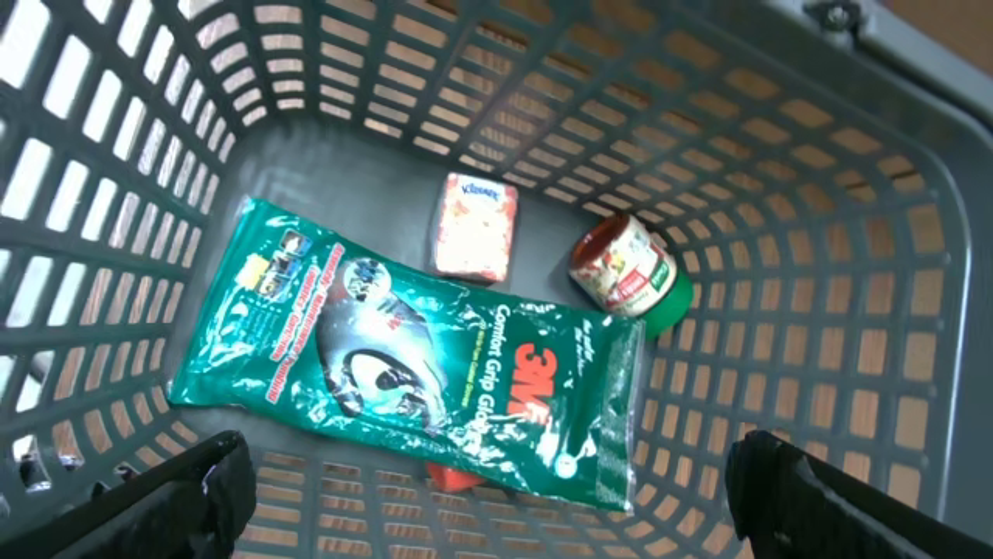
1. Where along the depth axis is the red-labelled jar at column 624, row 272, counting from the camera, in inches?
14.5 in
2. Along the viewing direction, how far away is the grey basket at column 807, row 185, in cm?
30.2 cm
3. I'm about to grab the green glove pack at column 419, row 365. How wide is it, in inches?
4.7 in
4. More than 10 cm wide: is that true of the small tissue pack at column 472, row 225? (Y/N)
N
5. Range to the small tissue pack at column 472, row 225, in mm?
369 mm
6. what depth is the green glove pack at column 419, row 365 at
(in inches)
13.2 in
